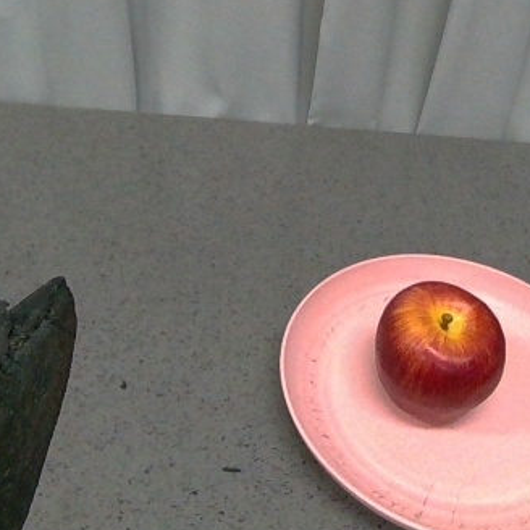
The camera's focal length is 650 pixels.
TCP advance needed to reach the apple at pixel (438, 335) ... 8.3in
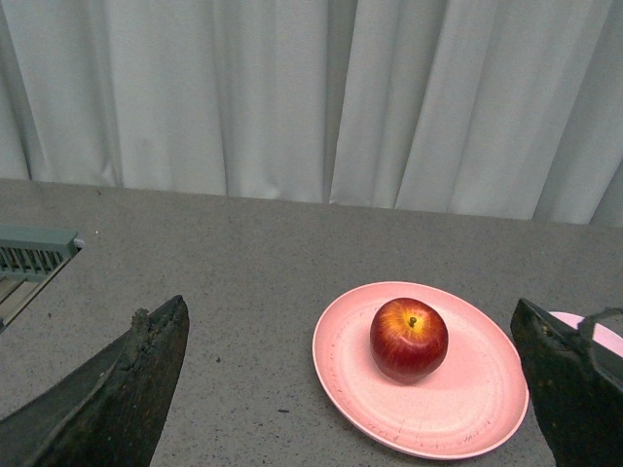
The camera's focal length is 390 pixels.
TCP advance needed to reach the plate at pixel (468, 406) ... 6.9in
